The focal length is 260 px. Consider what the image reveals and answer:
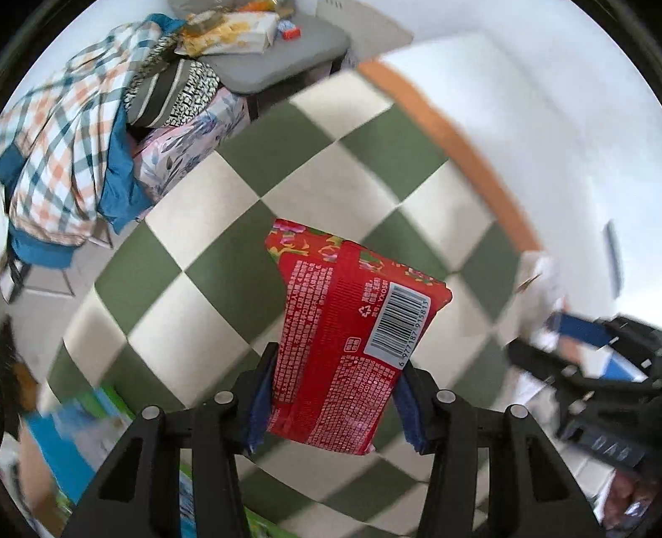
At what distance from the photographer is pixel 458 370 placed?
7.74 inches

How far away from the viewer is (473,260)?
0.207 meters

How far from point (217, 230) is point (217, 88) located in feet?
1.958

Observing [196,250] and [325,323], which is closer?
[325,323]

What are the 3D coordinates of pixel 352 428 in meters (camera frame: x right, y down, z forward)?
(0.009, 0.067, 0.093)

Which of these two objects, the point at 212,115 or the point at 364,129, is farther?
the point at 212,115

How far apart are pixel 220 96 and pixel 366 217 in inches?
24.46

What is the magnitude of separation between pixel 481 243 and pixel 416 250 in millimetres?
74

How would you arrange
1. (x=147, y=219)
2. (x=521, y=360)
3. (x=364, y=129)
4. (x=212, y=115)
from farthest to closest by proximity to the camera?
(x=212, y=115)
(x=364, y=129)
(x=147, y=219)
(x=521, y=360)

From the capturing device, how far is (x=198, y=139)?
0.577 meters

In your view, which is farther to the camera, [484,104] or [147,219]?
[484,104]

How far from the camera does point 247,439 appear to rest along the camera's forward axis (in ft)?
0.195

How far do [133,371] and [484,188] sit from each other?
360mm

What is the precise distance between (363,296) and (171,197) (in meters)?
0.171

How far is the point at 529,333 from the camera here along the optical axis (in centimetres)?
12.0

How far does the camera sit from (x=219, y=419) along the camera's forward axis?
62mm

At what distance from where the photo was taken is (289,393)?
9.2cm

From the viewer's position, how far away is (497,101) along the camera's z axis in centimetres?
24.1

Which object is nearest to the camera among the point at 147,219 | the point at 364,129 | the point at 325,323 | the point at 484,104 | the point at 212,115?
the point at 325,323

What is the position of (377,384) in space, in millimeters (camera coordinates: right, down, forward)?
(18, 44, 90)

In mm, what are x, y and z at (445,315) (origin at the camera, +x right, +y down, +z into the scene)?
(96, 38, 197)

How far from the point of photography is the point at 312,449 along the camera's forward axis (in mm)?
171

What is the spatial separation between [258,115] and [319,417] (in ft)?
2.579
